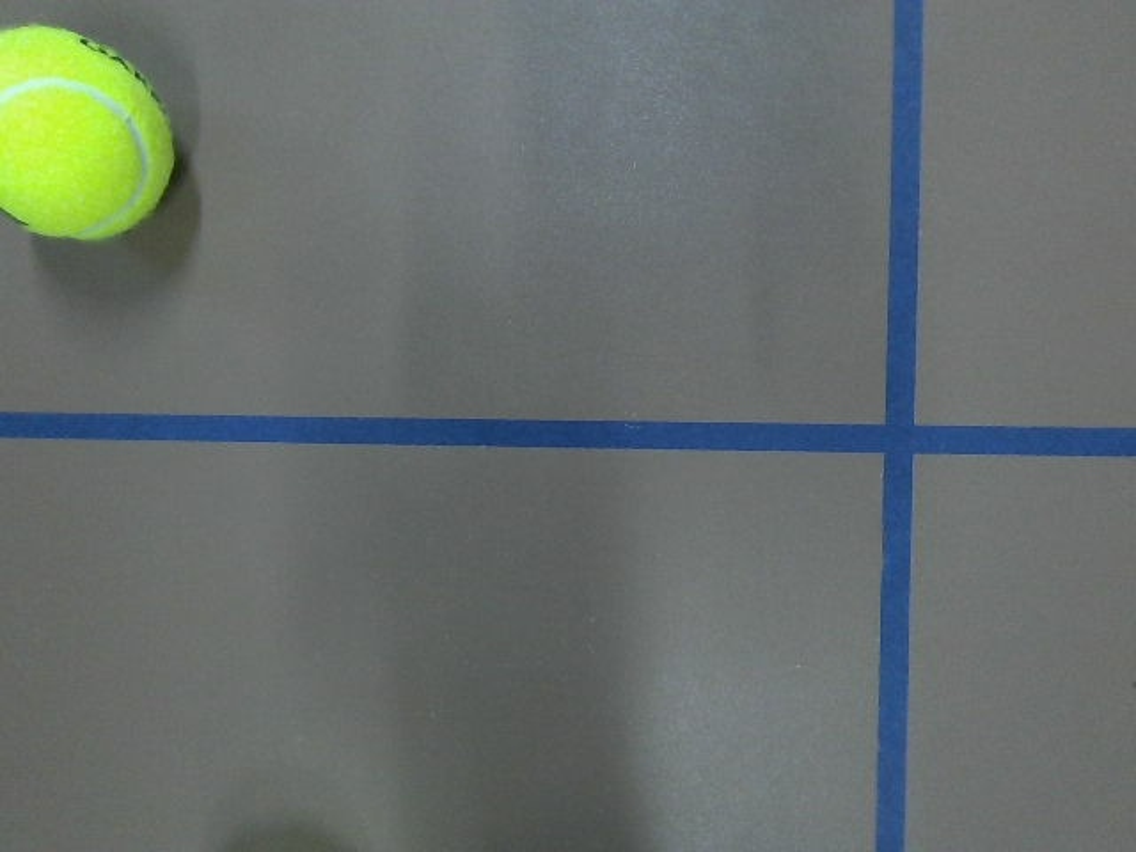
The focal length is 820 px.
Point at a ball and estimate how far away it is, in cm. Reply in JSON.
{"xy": [84, 125], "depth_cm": 25.6}
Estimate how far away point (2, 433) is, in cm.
32.0
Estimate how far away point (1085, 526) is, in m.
0.285
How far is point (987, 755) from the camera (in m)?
0.289
